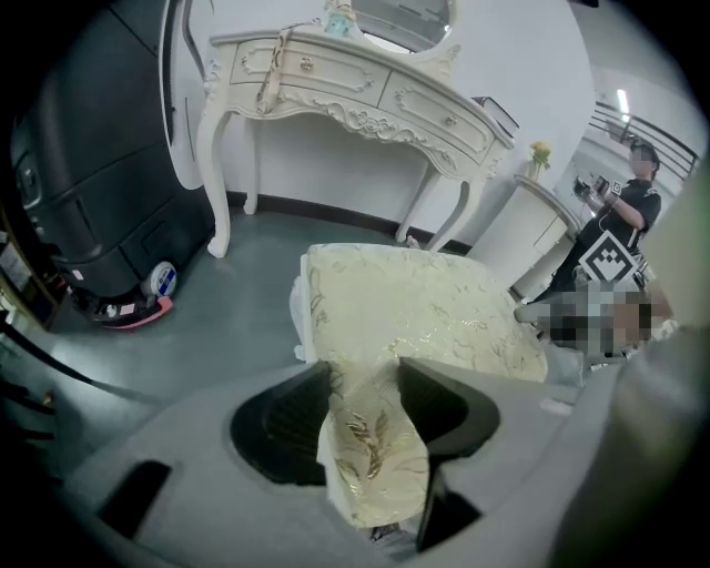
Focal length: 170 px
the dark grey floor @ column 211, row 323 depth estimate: 0.429 metres
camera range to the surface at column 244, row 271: 0.596 metres
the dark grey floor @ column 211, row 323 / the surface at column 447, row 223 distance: 0.961 metres
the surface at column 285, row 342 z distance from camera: 0.485 metres
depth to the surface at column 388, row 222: 1.077 metres
